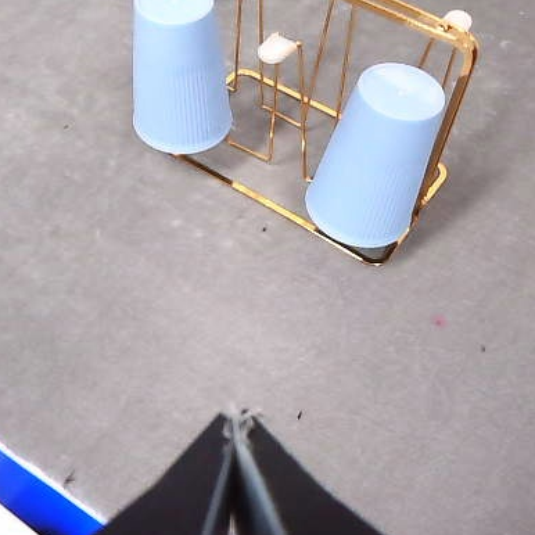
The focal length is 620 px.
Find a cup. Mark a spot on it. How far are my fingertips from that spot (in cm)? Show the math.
Where the fingertips would meet: at (240, 427), depth ~ 13.4 cm
Cup: at (182, 100), depth ~ 46.2 cm
Forward = object depth - fingertip depth = 46.2 - 13.4 = 32.8 cm
Right of the fingertips ~ -4.3 cm
Down from the fingertips ~ -17.9 cm
Straight-line distance = sqrt(forward**2 + right**2 + down**2) = sqrt(32.8**2 + (-4.3)**2 + (-17.9)**2) = 37.6 cm
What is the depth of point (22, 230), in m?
0.515
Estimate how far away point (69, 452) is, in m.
0.425
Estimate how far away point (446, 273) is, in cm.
49.7
